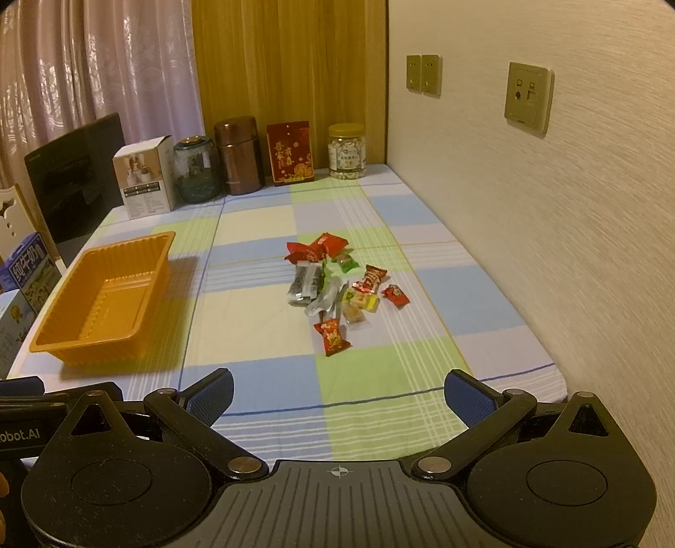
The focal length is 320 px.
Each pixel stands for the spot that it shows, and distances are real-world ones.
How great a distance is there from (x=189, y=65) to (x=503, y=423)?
5.901 feet

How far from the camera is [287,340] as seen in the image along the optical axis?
410 millimetres

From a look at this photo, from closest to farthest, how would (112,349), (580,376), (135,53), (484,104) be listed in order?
1. (580,376)
2. (112,349)
3. (484,104)
4. (135,53)

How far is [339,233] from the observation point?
62.0 centimetres

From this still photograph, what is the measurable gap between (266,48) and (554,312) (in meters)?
0.854

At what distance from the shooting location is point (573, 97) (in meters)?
0.247

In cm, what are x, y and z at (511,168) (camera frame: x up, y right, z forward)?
(15.5, 24.7, 39.9)

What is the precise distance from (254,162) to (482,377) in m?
0.715

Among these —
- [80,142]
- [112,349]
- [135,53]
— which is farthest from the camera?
[135,53]

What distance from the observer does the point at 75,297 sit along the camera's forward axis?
0.434m

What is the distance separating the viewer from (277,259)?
56.0 cm

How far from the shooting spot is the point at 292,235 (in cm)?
62.4

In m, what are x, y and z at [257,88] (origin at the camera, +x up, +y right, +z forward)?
(0.497, -0.210, 0.743)

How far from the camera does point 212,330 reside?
16.88 inches

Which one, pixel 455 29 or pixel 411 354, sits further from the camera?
pixel 455 29

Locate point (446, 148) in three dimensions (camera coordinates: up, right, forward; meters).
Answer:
(0.250, 0.213, 0.578)

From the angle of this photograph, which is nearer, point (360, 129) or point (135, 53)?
point (360, 129)

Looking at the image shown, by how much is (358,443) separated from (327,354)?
12.1cm

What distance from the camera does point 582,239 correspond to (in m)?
0.289

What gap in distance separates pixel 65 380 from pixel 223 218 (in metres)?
0.488

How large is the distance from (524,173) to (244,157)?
0.642 m

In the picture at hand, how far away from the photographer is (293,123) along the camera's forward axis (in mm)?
734

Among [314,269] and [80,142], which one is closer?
[314,269]
